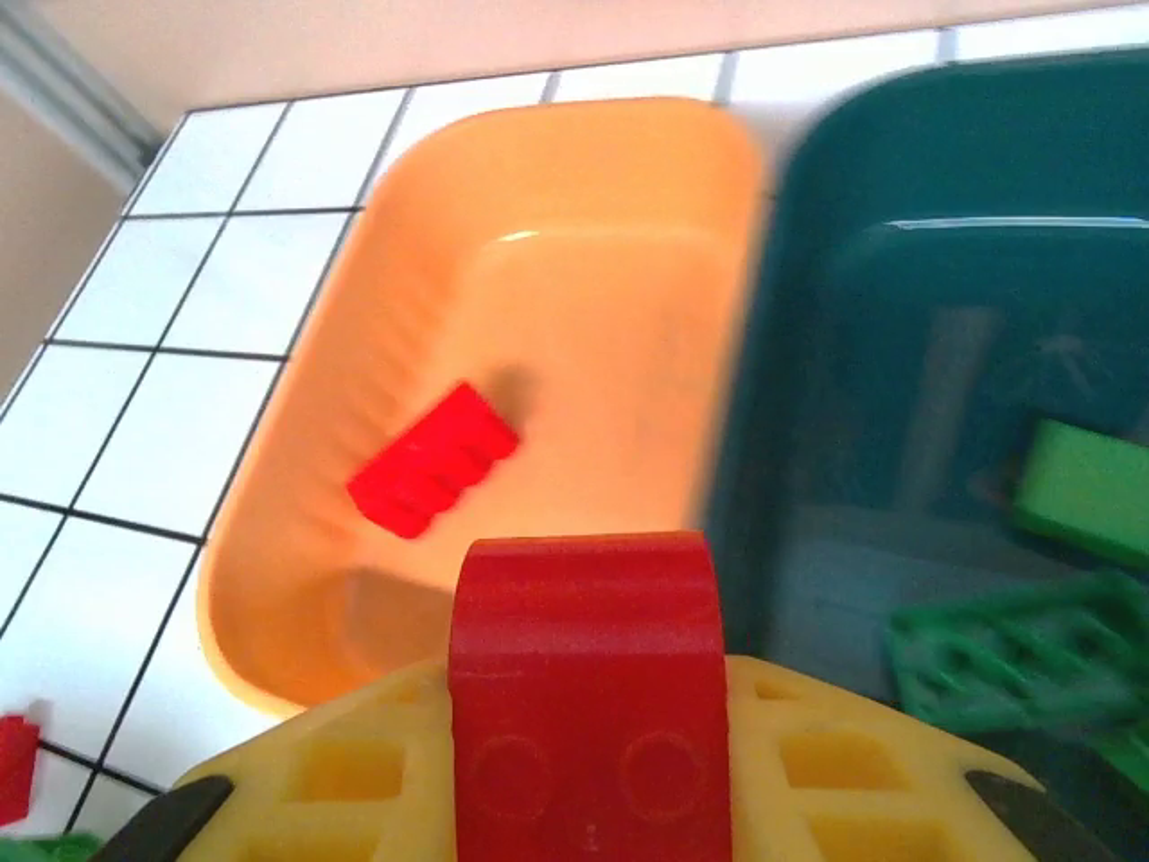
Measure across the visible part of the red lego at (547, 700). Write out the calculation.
Actual size: about 2.9 cm
Endpoints: (453, 703), (724, 696)
Size in the image = sqrt((724 - 453)^2 + (703 - 696)^2) = 271 px
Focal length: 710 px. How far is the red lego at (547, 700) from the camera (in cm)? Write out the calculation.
Depth = focal length * actual size / size in the image = 710 * 2.9 / 271 = 7.6 cm
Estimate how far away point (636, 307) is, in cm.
30.6
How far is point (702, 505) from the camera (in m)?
0.192
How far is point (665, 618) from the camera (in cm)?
7.6
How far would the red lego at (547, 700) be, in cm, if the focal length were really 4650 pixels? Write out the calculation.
Depth = focal length * actual size / size in the image = 4650 * 2.9 / 271 = 49.8 cm
